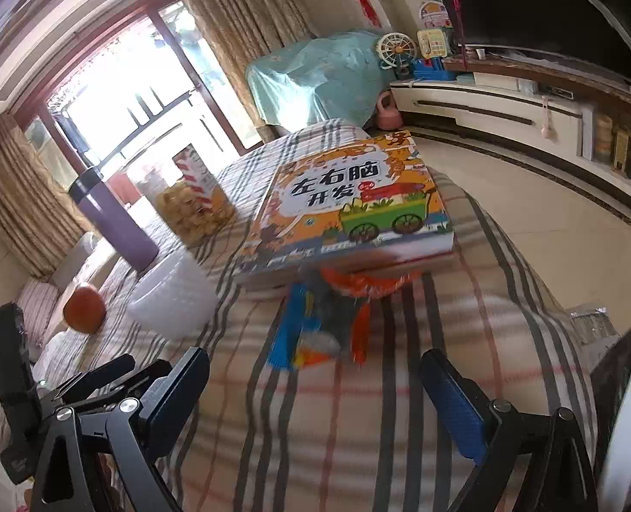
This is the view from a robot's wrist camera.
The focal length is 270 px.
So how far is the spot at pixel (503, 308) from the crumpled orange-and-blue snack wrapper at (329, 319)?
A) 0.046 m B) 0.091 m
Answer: B) 0.091 m
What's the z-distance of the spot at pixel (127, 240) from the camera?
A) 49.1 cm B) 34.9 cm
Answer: B) 34.9 cm
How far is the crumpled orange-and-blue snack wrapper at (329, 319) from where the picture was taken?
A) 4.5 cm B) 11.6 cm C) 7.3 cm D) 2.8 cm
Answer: B) 11.6 cm
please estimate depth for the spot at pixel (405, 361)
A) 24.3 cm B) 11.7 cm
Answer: B) 11.7 cm
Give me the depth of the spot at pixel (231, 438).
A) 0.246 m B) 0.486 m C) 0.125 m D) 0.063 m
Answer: C) 0.125 m
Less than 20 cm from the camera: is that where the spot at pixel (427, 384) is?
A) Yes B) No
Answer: A) Yes
